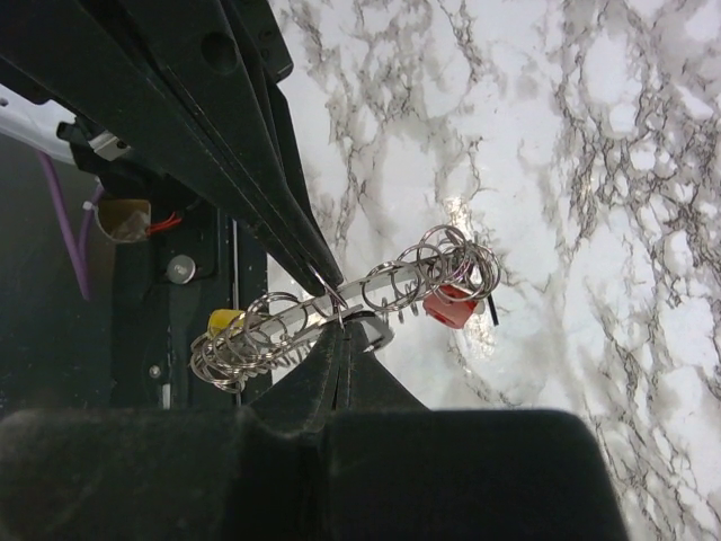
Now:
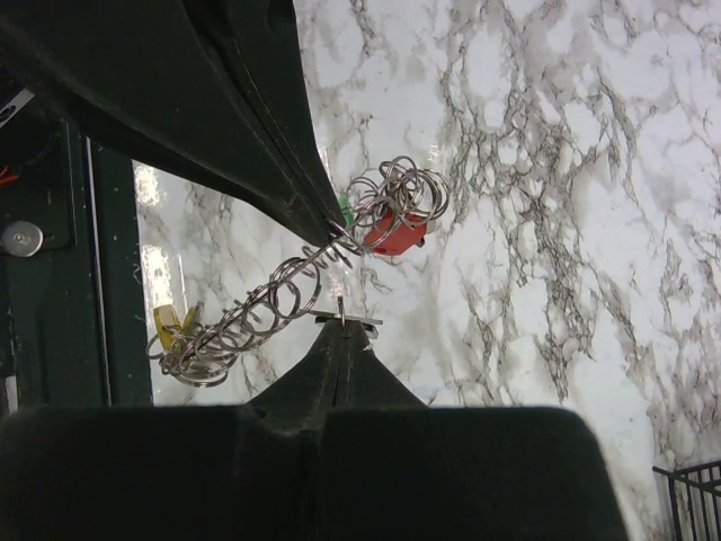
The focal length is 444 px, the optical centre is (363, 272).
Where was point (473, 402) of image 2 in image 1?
[617, 445]
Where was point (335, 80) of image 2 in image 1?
[443, 109]
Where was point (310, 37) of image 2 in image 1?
[418, 75]
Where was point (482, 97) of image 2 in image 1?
[606, 103]
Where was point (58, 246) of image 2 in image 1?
[205, 274]
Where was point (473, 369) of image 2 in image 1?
[614, 404]
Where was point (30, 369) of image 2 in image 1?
[181, 378]
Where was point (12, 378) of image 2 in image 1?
[167, 385]
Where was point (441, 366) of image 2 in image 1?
[571, 399]
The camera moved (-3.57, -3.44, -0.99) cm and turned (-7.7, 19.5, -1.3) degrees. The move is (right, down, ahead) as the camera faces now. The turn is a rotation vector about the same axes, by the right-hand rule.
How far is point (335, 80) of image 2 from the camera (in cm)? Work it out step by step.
Match in image 1: (443, 109)
Lens distortion: small
Corrected for the turn = (443, 109) rotated by (7.7, -19.5, 1.3) degrees = (295, 38)
Disparity in y = 38 - 80 = -42 px
Pixels from centre = 38 - 272 = -234 px
Depth = (focal length × move down - pixels from centre × move ahead) / disparity = (444 × (-3.44) - (-234) × (-0.99)) / (-42) = (-1527.36 - 231.66) / (-42) = -1759.02 / (-42) = 41.9 cm
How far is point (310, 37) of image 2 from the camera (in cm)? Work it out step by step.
Match in image 1: (418, 75)
Lens distortion: small
Corrected for the turn = (418, 75) rotated by (7.7, -19.5, 1.3) degrees = (269, -6)
Disparity in y = -6 - 37 = -43 px
Pixels from centre = -6 - 272 = -278 px
Depth = (focal length × move down - pixels from centre × move ahead) / disparity = (444 × (-3.44) - (-278) × (-0.99)) / (-43) = (-1527.36 - 275.22) / (-43) = -1802.58 / (-43) = 41.9 cm
